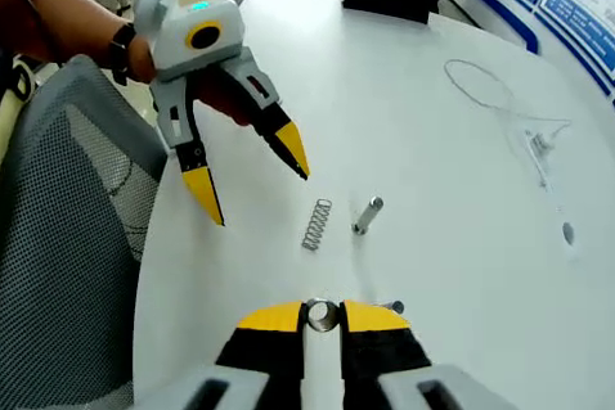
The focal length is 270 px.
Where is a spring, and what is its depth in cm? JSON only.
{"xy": [312, 239], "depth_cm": 25.6}
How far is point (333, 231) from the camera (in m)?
0.27
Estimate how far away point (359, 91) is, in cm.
39.0
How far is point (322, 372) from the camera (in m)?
0.19
